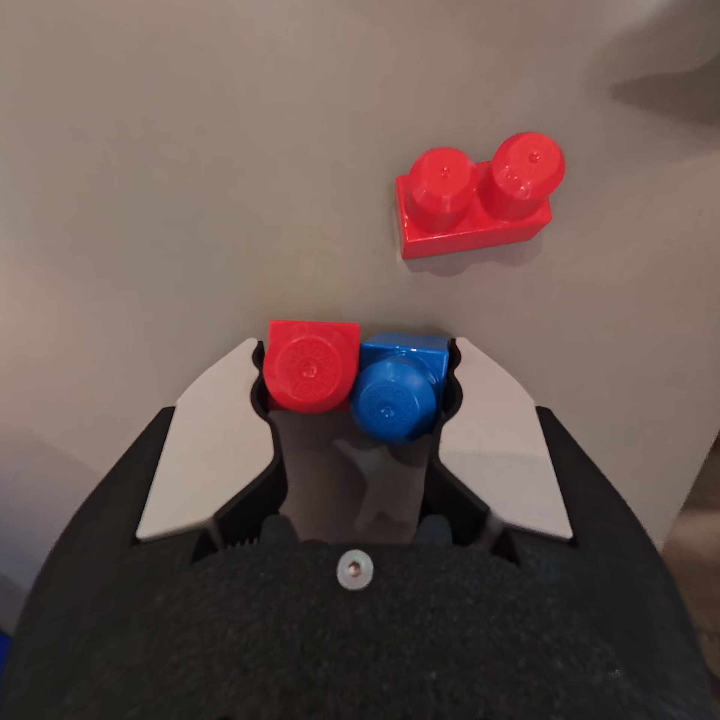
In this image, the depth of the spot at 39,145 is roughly 168 mm.
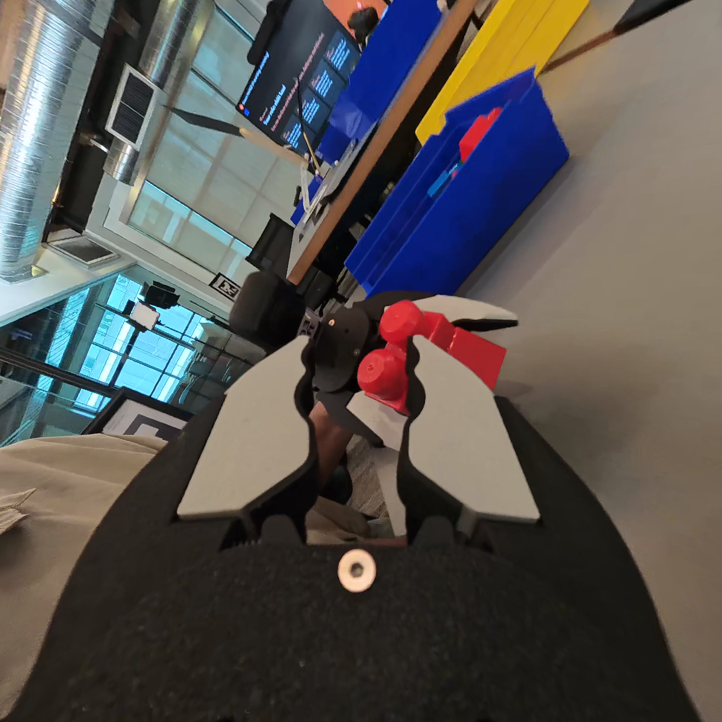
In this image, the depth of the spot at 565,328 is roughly 254 mm.
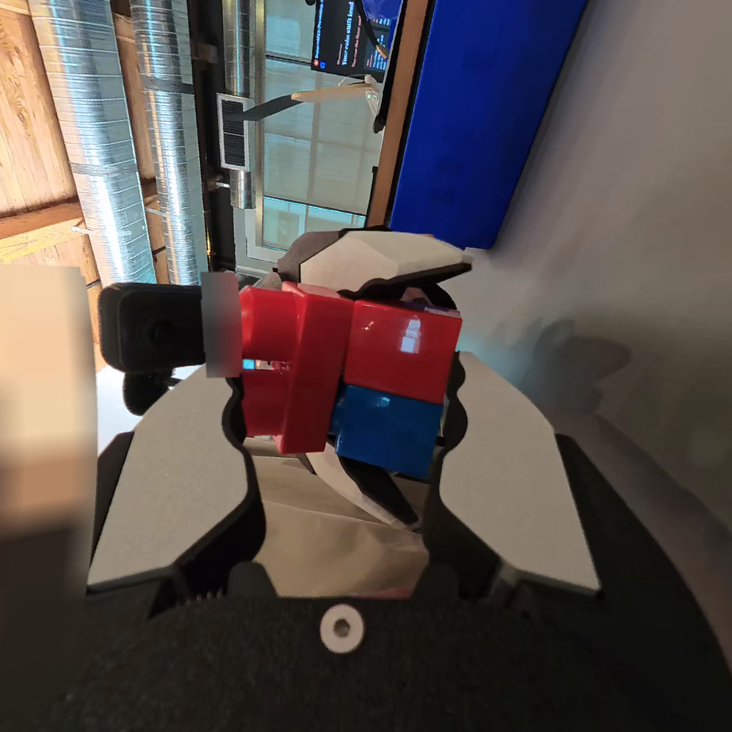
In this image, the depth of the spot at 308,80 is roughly 4399 mm.
